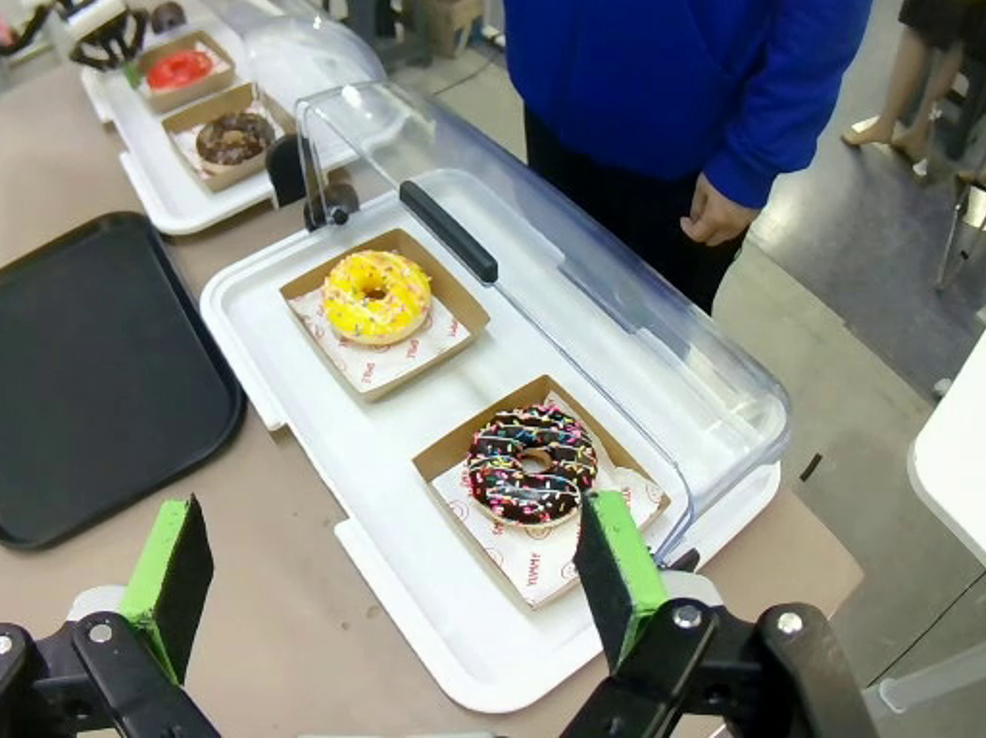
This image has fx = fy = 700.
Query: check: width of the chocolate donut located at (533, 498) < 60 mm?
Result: No
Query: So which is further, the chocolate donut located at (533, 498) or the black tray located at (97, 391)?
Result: The black tray
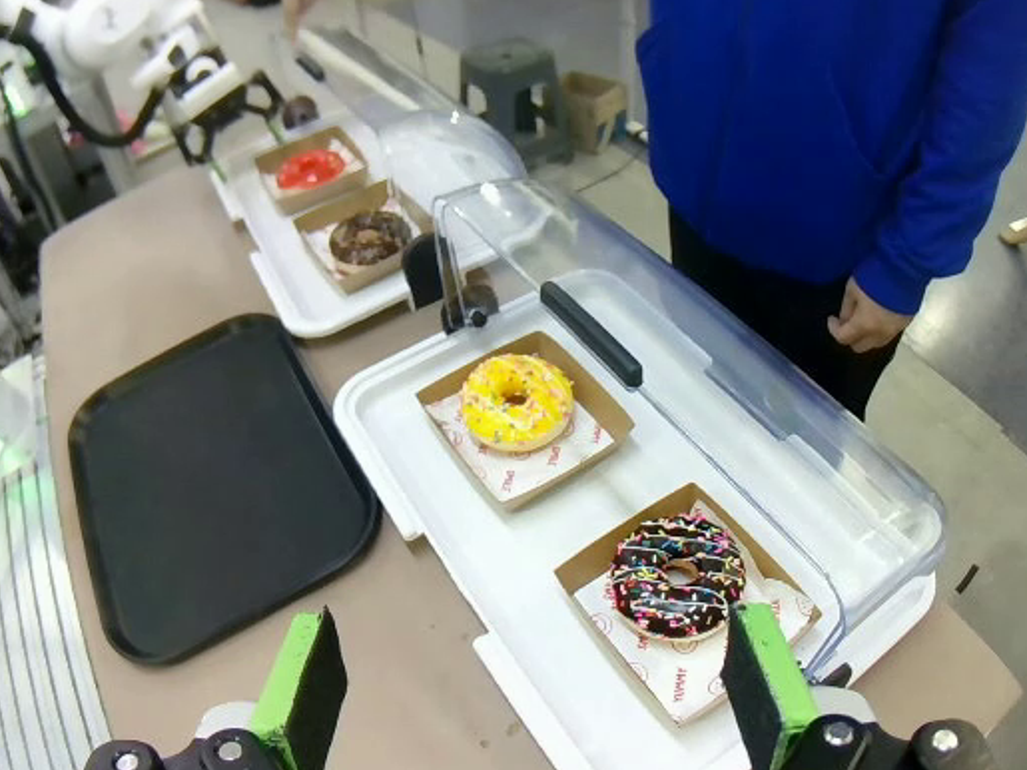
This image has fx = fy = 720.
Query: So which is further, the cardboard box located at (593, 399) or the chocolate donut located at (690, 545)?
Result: The cardboard box
